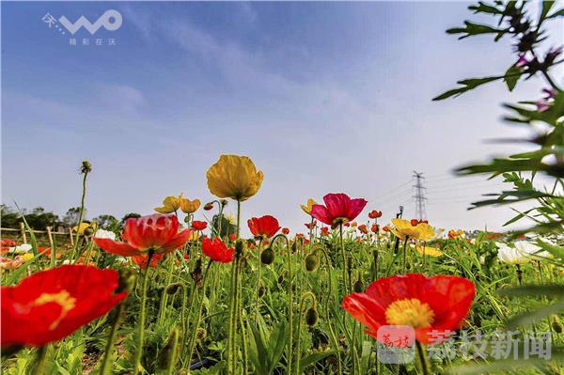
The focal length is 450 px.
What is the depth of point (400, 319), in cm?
29.3
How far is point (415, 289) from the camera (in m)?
0.317
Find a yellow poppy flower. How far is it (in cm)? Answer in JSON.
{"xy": [234, 178], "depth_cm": 50.6}
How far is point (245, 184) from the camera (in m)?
0.508
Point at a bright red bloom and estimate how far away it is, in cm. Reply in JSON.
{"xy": [414, 304], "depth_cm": 30.1}
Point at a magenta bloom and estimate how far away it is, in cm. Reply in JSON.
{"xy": [337, 209], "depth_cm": 59.5}
